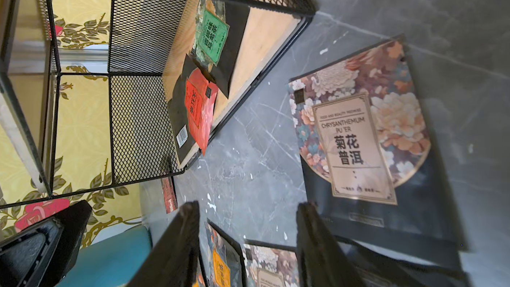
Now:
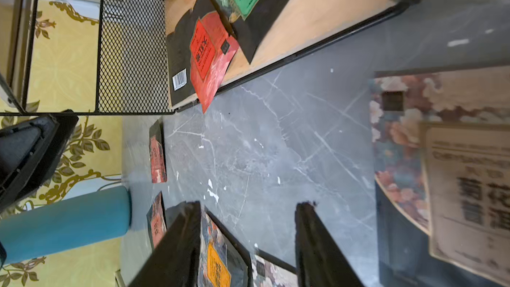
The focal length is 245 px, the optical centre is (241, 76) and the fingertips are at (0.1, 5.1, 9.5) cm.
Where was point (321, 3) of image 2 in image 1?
[259, 36]
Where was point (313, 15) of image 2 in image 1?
[257, 45]
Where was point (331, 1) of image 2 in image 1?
[265, 32]
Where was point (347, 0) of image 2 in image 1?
[273, 28]
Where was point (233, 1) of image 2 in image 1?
[206, 55]
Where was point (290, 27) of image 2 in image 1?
[246, 59]
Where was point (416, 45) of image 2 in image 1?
[306, 57]
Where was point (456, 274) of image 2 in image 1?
[346, 203]
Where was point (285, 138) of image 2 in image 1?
[251, 141]
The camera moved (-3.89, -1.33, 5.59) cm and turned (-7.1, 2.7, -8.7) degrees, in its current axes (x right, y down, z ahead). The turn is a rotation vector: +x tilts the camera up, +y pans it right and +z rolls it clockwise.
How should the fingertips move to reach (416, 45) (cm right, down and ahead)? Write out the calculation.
Match in image 1: (306, 57)
Lens distortion: small
Corrected for the turn = (306, 57) rotated by (7.1, -2.7, 8.7) degrees = (299, 36)
Disparity in x = 299 - 416 = -117 px
Pixels from centre = 299 - 241 = 58 px
Depth = (focal length · move right - pixels from centre · move ahead) / disparity = (245 · (-3.89) - 58 · 5.59) / (-117) = (-953.05 - 324.22) / (-117) = -1277.27 / (-117) = 10.9 cm
Right of the camera = (x - centre x) · depth / focal length = (416 - 241) · 10.9 / 245 = 7.8 cm
Down from the camera = (y - centre y) · depth / focal length = (45 - 76) · 10.9 / 245 = -1.4 cm
Offset = (right, down, depth) - fingertips = (7.8, -1.4, 10.9) - (0.1, 5.1, 9.5) = (7.7, -6.5, 1.4) cm
Between the fingers? no
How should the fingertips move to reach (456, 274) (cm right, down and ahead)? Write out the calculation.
Match in image 1: (346, 203)
Lens distortion: small
Corrected for the turn = (346, 203) rotated by (7.1, -2.7, 8.7) degrees = (311, 177)
Disparity in x = 311 - 456 = -145 px
Pixels from centre = 311 - 241 = 70 px
Depth = (focal length · move right - pixels from centre · move ahead) / disparity = (245 · (-3.89) - 70 · 5.59) / (-145) = (-953.05 - 391.3) / (-145) = -1344.35 / (-145) = 9.3 cm
Right of the camera ≈ 8.3 cm
Down from the camera ≈ 7.0 cm
Offset = (right, down, depth) - fingertips = (8.3, 7.0, 9.3) - (0.1, 5.1, 9.5) = (8.2, 1.9, -0.2) cm
Between the fingers? no
